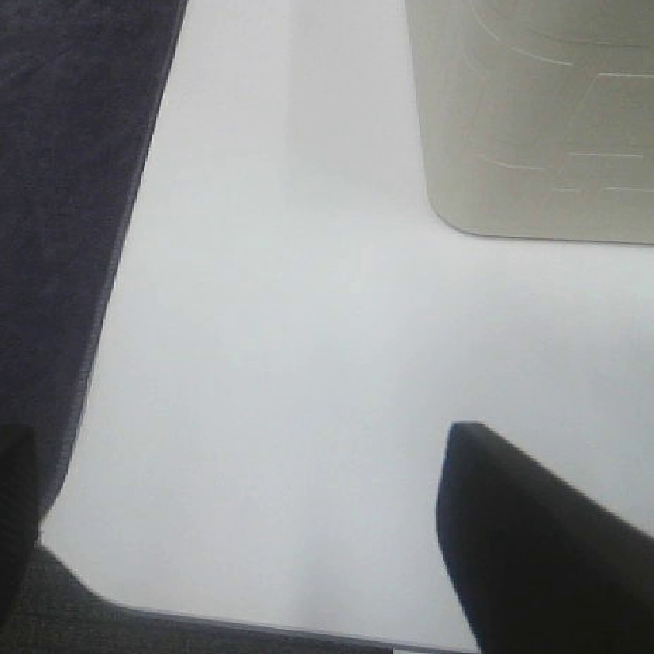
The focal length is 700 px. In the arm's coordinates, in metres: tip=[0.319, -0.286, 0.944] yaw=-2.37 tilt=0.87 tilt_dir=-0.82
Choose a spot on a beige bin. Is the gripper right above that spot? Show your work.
Beige bin: pixel (551, 79)
Going straight down, the gripper lands at: (213, 600)
Gap right in the image ≈ 0.145 m
Gap up in the image ≈ 0.199 m
Image right, in the arm's axes = (cos(yaw), sin(yaw)) = (cos(-2.37), sin(-2.37)) = (-0.717, -0.697)
Image up, in the arm's axes = (-sin(yaw), cos(yaw)) = (0.697, -0.717)
Move = gap right × image right + gap up × image up = 0.145 × (-0.717, -0.697) + 0.199 × (0.697, -0.717) = (0.035, -0.244) m
New position = tip + move = (0.319, -0.286) + (0.035, -0.244) = (0.354, -0.530) m
Distance to move = √(0.035² + (-0.244)²) = 0.246 m
Lined up (within 0.02 m)? 0.246 ≥ 0.02, so no
